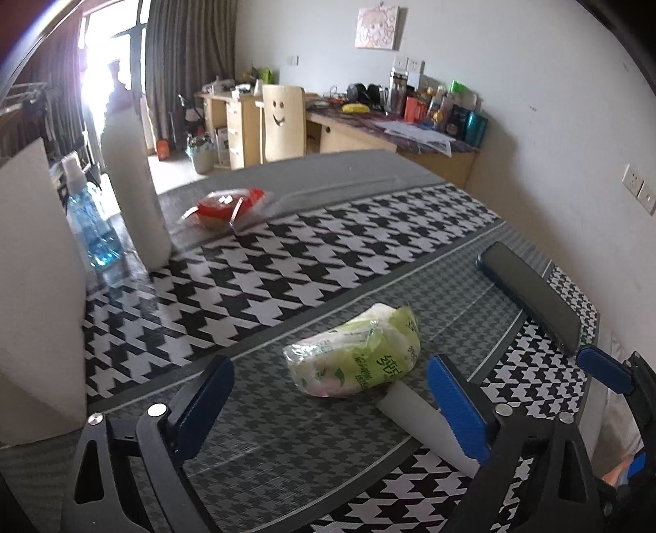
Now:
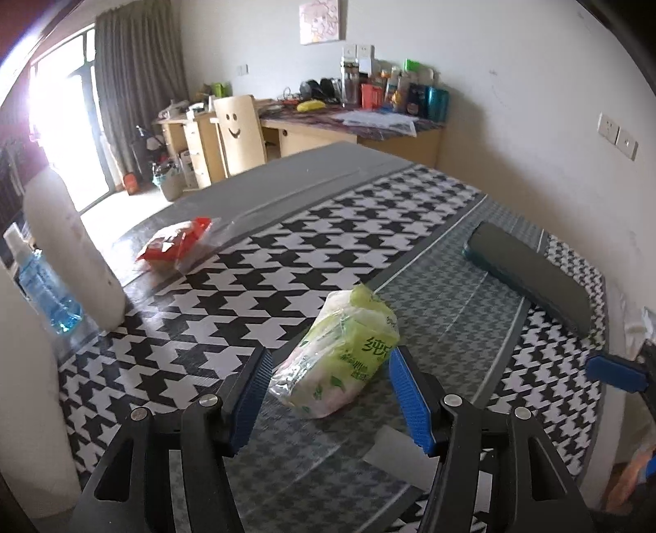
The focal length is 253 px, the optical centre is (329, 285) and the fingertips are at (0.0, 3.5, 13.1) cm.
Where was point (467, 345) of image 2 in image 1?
[468, 335]
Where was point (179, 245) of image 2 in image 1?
[235, 208]
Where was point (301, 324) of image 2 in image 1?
[337, 291]
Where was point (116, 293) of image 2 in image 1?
[167, 237]
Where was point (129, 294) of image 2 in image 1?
[175, 242]
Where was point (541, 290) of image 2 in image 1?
[539, 308]
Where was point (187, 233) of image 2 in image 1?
[244, 199]
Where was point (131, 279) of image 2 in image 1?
[178, 230]
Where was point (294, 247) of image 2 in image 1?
[336, 230]
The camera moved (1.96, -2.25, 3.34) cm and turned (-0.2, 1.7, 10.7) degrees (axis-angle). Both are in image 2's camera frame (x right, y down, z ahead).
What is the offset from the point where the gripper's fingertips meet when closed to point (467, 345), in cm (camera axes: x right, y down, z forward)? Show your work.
Same point in image 1: (468, 335)
Lens distortion: too large to triangulate
Depth ~ 15.3 cm
Right of the camera ~ 9.5 cm
Down from the camera ~ 4.2 cm
Offset = (right, down, depth) - fingertips = (9.5, 4.2, 15.3) - (0.0, 3.5, 13.1) = (9.5, 0.7, 2.2) cm
If I closed now, would that point be between the fingertips? no
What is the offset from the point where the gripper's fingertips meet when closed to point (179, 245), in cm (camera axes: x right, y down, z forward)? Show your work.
Same point in image 1: (235, 208)
Lens distortion: too large to triangulate
Depth ~ 19.2 cm
Right of the camera ~ -13.2 cm
Down from the camera ~ -3.5 cm
Offset = (right, down, depth) - fingertips = (-13.2, -3.5, 19.2) - (0.0, 3.5, 13.1) = (-13.2, -7.0, 6.1) cm
If I closed now, would that point be between the fingertips? no
